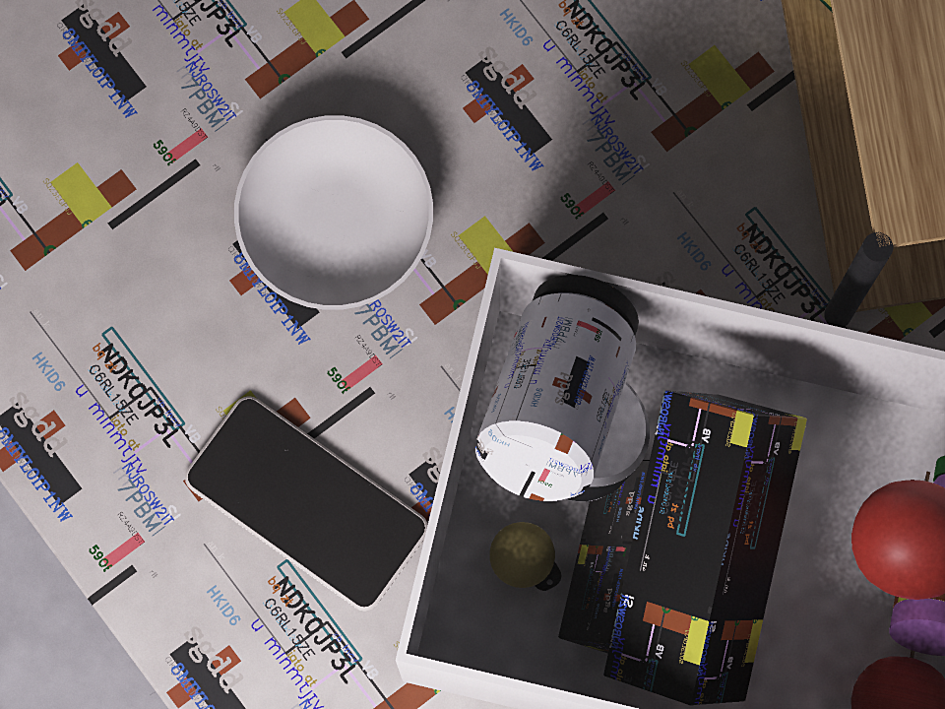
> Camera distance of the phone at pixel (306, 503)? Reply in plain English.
The phone at pixel (306, 503) lies at roughly 2.00 m from the camera.
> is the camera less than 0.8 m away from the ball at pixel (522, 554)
no
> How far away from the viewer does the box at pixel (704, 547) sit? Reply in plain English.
Along the camera's viewing axis, the box at pixel (704, 547) is 1.84 m out.
